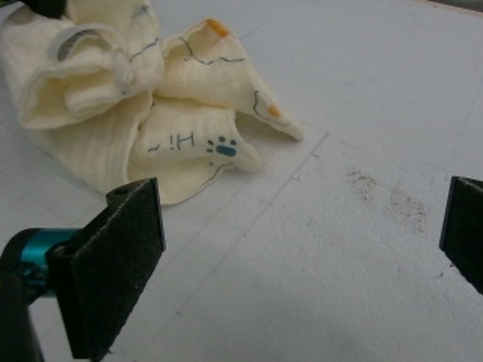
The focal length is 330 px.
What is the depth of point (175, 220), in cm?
17.3
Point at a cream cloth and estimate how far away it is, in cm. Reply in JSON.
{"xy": [135, 106], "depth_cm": 18.7}
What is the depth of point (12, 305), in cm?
5.4
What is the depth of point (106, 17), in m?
0.197
